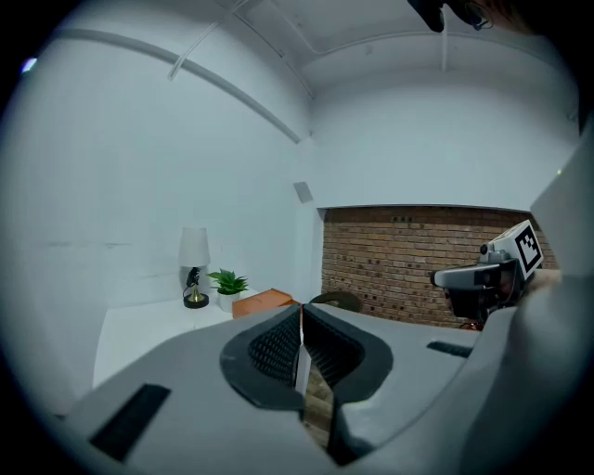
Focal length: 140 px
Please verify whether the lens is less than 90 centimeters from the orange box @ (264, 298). yes
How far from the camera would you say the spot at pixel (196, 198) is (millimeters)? 652 millimeters
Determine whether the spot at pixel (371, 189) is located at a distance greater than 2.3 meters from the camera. no
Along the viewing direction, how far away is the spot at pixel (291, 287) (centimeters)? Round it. 140 centimeters
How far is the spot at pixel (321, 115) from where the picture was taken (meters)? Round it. 1.37 meters
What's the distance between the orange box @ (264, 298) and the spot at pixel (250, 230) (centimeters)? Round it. 51 centimeters
